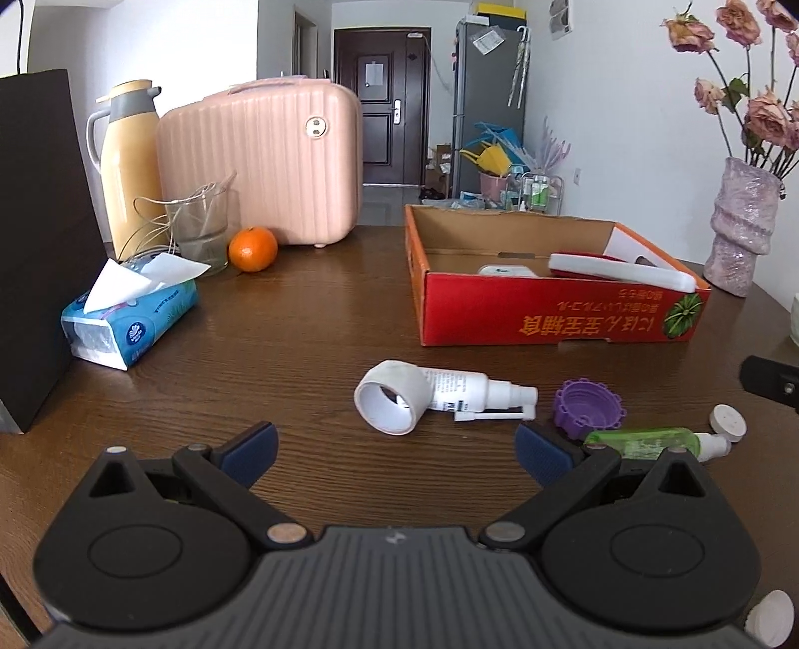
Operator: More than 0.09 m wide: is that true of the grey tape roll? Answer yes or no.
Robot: No.
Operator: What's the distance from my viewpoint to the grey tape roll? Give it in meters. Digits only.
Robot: 0.241
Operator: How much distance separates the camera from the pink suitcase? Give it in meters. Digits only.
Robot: 0.422
